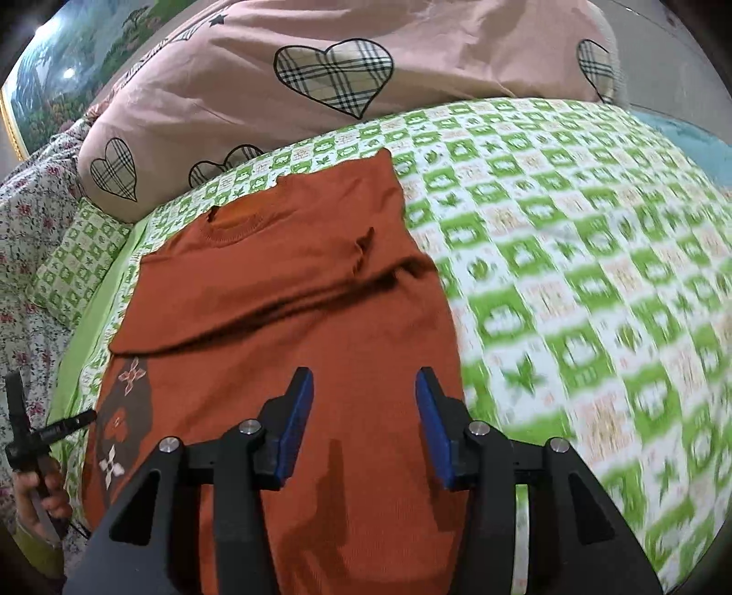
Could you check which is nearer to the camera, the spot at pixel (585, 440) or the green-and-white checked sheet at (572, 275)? spot at pixel (585, 440)
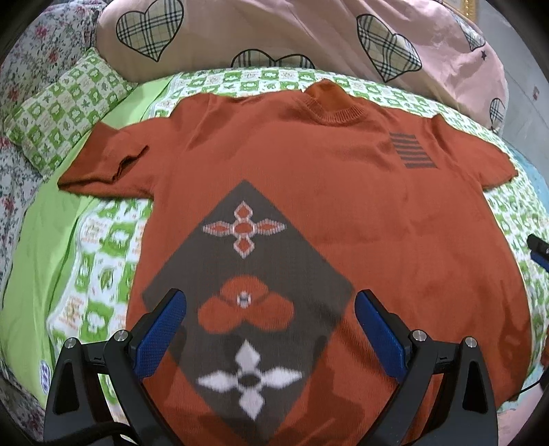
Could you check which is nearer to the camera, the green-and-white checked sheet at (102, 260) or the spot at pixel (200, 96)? green-and-white checked sheet at (102, 260)
